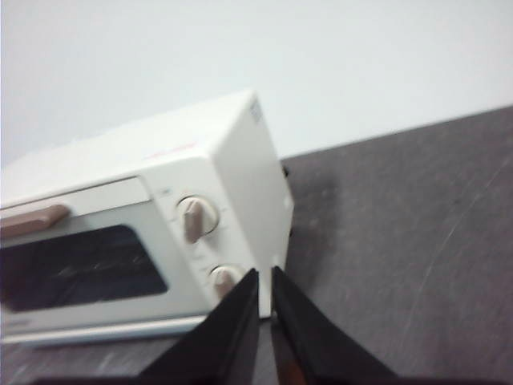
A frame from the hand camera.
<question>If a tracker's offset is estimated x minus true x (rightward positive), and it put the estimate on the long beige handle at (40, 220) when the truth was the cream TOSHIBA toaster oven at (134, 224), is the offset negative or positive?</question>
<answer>Negative</answer>
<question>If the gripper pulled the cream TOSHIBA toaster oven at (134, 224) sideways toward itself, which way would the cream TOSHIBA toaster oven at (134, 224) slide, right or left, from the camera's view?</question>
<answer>Right</answer>
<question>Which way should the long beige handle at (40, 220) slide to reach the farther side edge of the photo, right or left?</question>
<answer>Right</answer>
